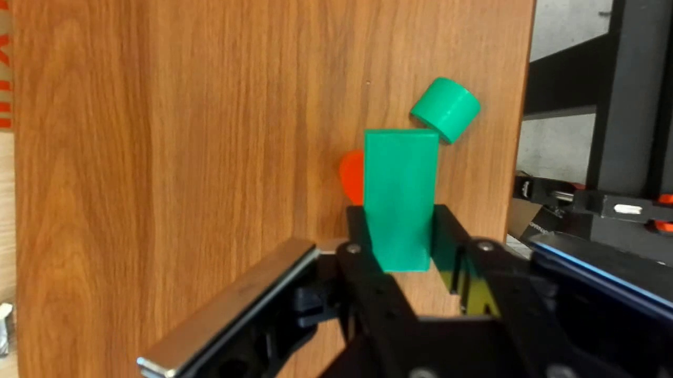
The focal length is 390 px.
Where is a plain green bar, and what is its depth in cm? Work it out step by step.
Position in the image: (400, 150)
Opposite edges: (399, 271), (401, 130)
Size in pixels = sqrt((401 - 399)^2 + (271 - 130)^2) = 141 px
True size ≈ 6.1 cm
Depth = focal length * true size / size in pixels = 390 * 6.1 / 141 = 16.9 cm
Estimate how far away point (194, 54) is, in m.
0.27
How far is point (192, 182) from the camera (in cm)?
28.1
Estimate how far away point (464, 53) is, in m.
0.27
